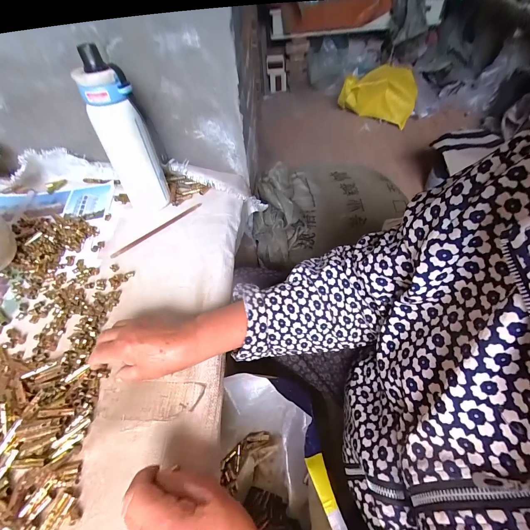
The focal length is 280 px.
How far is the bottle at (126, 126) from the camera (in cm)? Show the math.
Edges: (85, 43), (155, 210)
Actual span ≈ 28.7 cm
Apparent span = √((155 - 85)² + (210 - 43)²) = 181 px
Distance from the camera = focal length · actual span / apparent span = 280 · 28.7 / 181 = 44.4 cm
